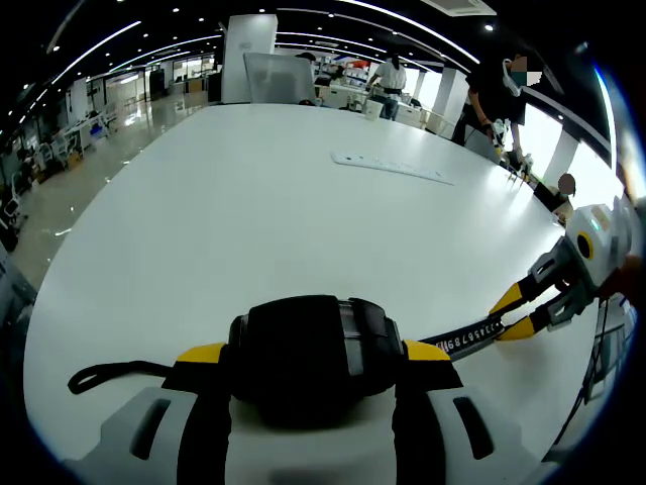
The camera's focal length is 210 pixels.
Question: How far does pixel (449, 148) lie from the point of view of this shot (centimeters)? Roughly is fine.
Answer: approximately 77 cm

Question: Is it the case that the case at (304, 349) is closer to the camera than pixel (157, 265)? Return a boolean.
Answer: true

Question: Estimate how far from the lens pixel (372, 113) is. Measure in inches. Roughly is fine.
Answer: approximately 28 in

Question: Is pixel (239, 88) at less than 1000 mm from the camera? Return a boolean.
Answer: false

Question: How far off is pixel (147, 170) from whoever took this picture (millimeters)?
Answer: approximately 290 mm

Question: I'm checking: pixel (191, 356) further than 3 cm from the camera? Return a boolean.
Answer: true

